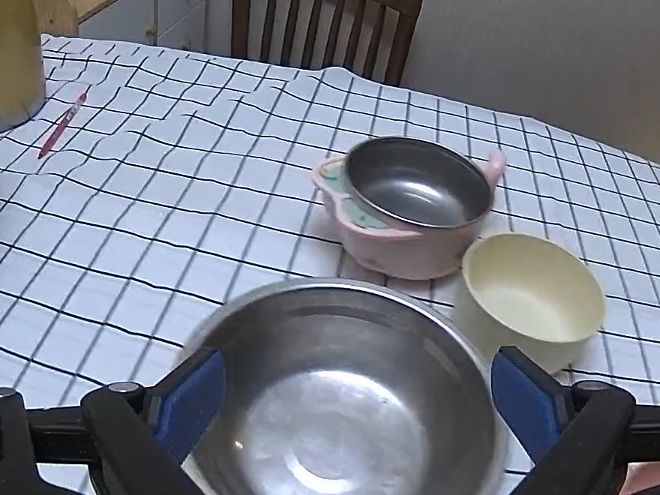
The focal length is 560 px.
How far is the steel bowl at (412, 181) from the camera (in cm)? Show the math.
Real span ≈ 12.7 cm
Opposite edges: (344, 165), (492, 199)
Span in the image = √((492 − 344)² + (199 − 165)²) = 152 px
Distance from the camera = focal length × real span ÷ span in the image = 560 × 12.7 ÷ 152 = 46.8 cm
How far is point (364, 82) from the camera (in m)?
0.745
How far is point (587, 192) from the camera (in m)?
0.630
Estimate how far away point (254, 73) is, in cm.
71.3
